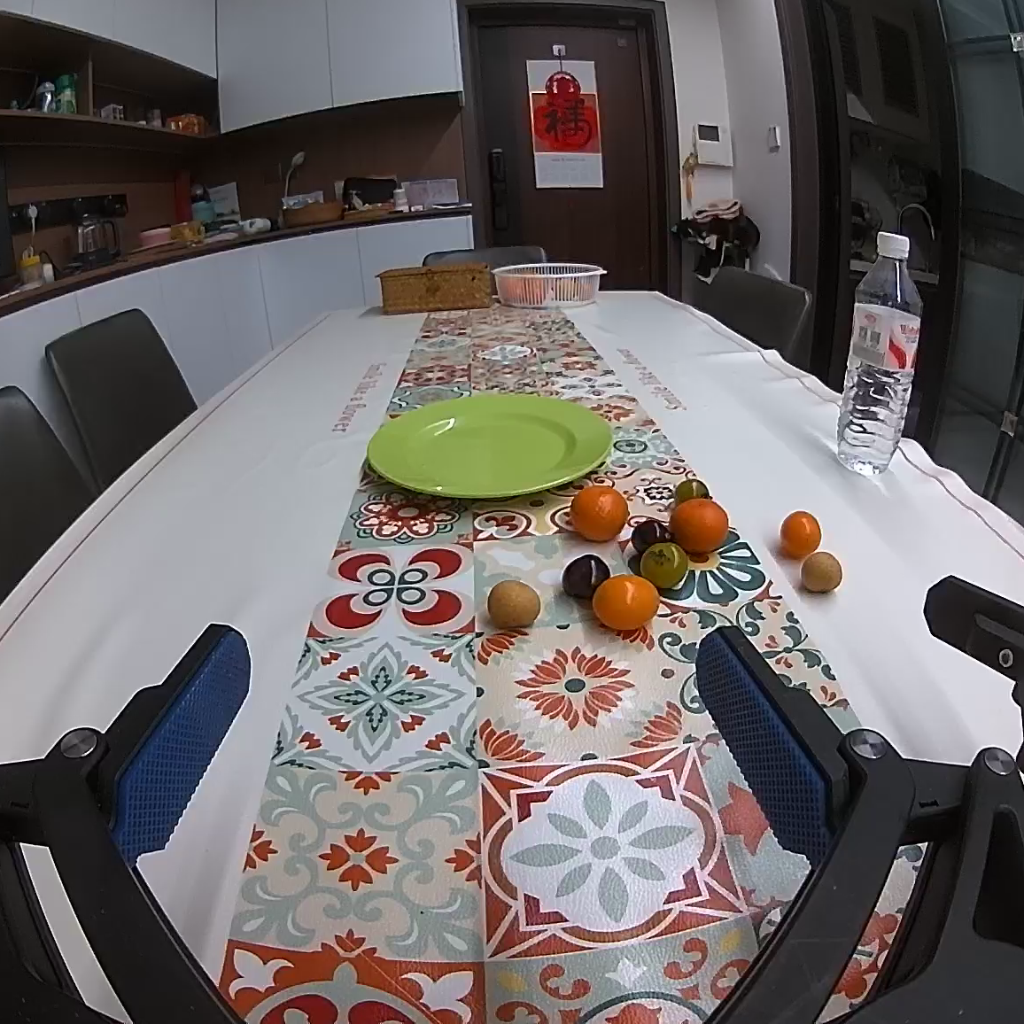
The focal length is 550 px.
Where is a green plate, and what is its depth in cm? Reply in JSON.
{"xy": [491, 446], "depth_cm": 50.9}
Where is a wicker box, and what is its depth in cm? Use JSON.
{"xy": [457, 286], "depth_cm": 118.2}
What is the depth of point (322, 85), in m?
1.683
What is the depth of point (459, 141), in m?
2.056
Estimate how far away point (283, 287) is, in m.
2.062
